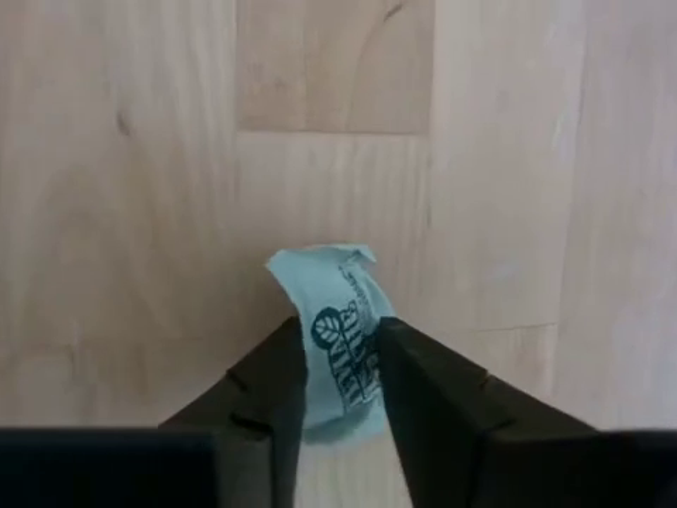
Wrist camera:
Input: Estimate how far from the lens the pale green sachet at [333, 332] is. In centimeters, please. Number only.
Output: 9.8
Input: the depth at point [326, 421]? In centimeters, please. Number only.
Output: 10.1
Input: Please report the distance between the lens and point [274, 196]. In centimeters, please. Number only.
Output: 10.6
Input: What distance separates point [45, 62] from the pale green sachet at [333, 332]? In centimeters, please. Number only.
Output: 8.0
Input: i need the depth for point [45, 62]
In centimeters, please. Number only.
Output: 8.4
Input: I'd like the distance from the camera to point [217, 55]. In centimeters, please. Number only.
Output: 9.7
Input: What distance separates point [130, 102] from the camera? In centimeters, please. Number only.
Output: 9.1
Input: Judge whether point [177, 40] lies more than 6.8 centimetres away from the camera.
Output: yes
